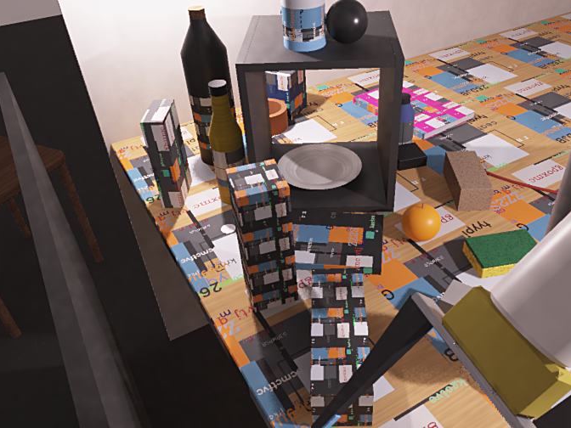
the bottle at [202, 70] camera depth - 0.962 m
measured depth of the point at [144, 204] - 1.017 m
the ball at [347, 20] distance from viewpoint - 0.766 m
